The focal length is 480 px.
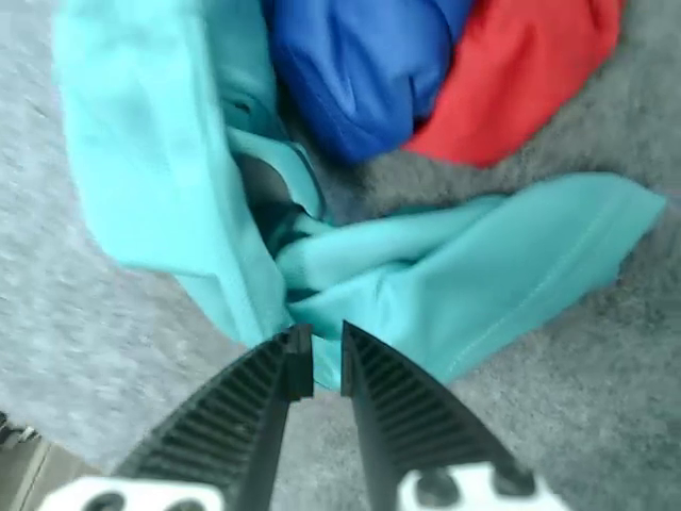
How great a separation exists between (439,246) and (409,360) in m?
0.078

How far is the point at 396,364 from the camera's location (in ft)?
0.365

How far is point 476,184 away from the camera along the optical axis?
0.686 ft

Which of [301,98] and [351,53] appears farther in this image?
[301,98]

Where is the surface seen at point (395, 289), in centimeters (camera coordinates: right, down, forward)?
(2.1, 1.2, 18.0)

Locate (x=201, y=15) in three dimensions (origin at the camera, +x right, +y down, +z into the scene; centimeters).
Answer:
(-4.4, -7.7, 15.3)

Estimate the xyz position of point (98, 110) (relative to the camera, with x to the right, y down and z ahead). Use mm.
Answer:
(-85, -52, 170)

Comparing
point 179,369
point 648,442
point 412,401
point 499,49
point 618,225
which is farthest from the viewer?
point 179,369

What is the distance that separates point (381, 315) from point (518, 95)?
0.093 m

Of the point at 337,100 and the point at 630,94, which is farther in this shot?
the point at 630,94

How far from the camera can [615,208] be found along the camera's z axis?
0.176 metres

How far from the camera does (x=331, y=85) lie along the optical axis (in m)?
0.174

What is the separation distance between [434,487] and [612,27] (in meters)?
0.147

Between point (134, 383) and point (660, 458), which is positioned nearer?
point (660, 458)

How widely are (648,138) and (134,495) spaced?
21.6cm

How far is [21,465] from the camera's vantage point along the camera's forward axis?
3.573ft

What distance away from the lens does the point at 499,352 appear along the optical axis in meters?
0.210

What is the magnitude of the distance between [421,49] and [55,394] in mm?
249

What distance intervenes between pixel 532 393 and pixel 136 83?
0.196 m

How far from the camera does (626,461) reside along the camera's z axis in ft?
0.676

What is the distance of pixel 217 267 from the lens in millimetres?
158

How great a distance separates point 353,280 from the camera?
0.609 ft

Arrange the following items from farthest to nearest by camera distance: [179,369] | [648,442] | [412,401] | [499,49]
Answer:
1. [179,369]
2. [648,442]
3. [499,49]
4. [412,401]
